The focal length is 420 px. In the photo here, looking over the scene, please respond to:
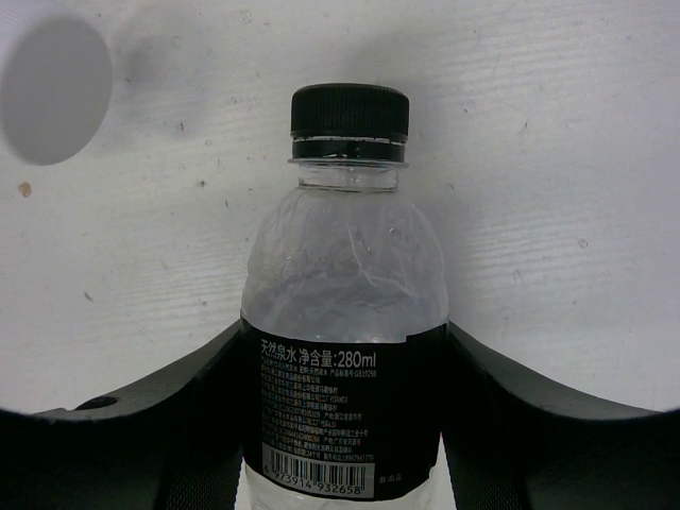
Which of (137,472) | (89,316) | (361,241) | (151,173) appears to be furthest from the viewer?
(89,316)

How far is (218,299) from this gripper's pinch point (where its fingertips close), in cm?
5.2

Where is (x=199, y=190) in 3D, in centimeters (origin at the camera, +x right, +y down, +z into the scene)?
(-5.3, -2.5, 14.8)

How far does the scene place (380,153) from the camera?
0.334 ft

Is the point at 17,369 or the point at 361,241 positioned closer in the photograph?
the point at 361,241

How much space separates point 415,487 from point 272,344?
0.05 metres

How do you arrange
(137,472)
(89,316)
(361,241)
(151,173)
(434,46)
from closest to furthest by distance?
(137,472) → (361,241) → (434,46) → (151,173) → (89,316)

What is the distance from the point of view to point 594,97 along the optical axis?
12.5cm

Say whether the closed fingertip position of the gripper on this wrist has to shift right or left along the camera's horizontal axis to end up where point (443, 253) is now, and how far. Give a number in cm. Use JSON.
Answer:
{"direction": "right", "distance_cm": 3.5}

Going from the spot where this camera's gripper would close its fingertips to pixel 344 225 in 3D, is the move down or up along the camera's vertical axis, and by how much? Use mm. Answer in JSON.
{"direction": "up", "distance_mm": 26}

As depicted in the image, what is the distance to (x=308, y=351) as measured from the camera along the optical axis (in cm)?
9.5

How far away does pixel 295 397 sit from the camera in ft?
0.32

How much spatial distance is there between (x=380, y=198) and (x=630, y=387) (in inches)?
5.22

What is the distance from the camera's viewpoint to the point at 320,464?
0.322 feet

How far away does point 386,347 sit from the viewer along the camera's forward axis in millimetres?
95

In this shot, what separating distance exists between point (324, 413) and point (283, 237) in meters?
0.04

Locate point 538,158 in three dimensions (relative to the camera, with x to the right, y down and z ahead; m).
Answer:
(0.061, -0.033, 0.133)

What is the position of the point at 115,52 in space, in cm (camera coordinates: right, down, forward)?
(-7.6, -6.8, 13.4)

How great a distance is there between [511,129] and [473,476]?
100 millimetres

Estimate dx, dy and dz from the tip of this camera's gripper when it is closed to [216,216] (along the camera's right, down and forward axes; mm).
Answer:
(-47, -34, 2)

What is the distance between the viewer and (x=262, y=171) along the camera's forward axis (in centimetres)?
14.4

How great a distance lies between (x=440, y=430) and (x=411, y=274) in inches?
2.08

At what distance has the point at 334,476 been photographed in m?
0.10

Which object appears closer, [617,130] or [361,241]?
[361,241]

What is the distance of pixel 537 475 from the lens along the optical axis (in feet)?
0.20

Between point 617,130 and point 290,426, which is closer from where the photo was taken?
point 290,426

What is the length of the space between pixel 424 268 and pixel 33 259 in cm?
15.8
